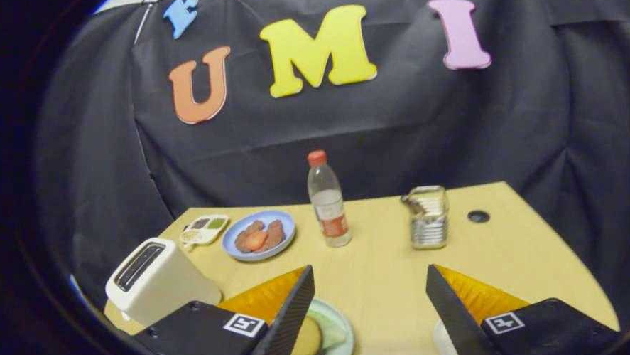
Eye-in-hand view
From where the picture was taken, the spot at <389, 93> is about 63.7 centimeters away.
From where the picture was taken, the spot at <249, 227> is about 62.2 centimeters away.
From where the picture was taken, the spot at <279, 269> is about 46.3 centimeters away.
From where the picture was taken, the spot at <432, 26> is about 48.9 centimeters away.
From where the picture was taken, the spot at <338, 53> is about 62.9 centimeters away.
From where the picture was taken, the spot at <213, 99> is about 78.3 centimeters away.
